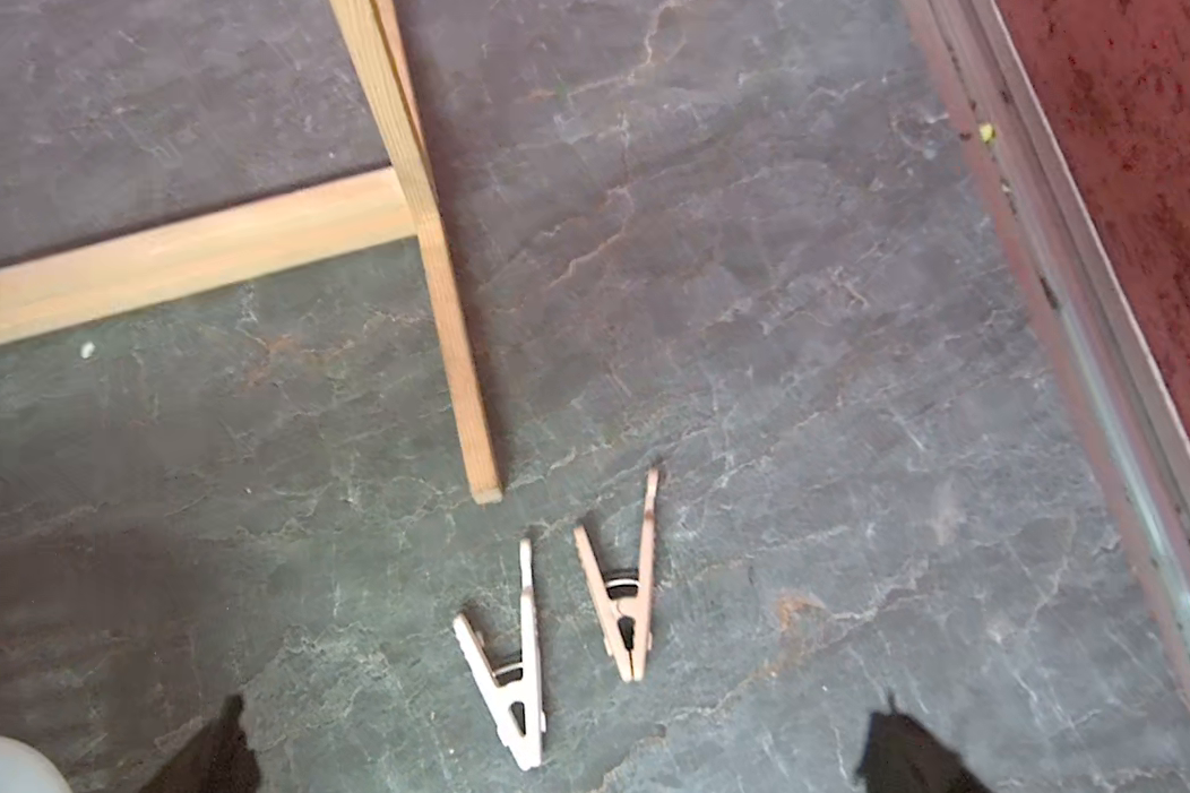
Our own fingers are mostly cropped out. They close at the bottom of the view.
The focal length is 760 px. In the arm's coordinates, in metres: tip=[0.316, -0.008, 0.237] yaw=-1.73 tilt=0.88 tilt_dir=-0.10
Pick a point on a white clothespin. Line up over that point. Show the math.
White clothespin: pixel (506, 683)
Spot straight below the gripper: (593, 719)
Error right in the image ~ -0.035 m
Error up in the image ~ 0.012 m
Image right, in the arm's axes = (cos(yaw), sin(yaw)) = (cos(-1.73), sin(-1.73)) = (-0.159, -0.987)
Image up, in the arm's axes = (-sin(yaw), cos(yaw)) = (0.987, -0.159)
Move = error right * image right + error up * image up = -0.035 * (-0.159, -0.987) + 0.012 * (0.987, -0.159) = (0.017, 0.033) m
Target = tip + move = (0.316, -0.008) + (0.017, 0.033) = (0.333, 0.025) m
Length of the move = sqrt(0.017**2 + 0.033**2) = 0.037 m
Already lined up (within 0.02 m)? 0.037 >= 0.02, so no
